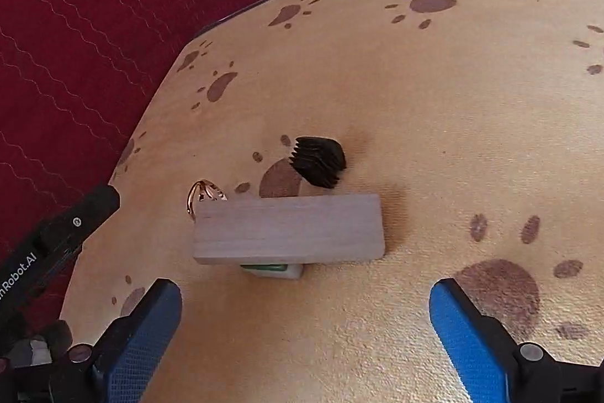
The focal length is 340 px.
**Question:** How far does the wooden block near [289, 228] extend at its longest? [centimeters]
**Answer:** 8.9

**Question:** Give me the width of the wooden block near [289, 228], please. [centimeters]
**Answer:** 3.1

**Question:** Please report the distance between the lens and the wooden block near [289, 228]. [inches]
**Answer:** 6.1

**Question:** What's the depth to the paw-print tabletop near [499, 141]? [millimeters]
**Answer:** 155

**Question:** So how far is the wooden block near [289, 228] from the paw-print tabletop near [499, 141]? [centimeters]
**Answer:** 11.6

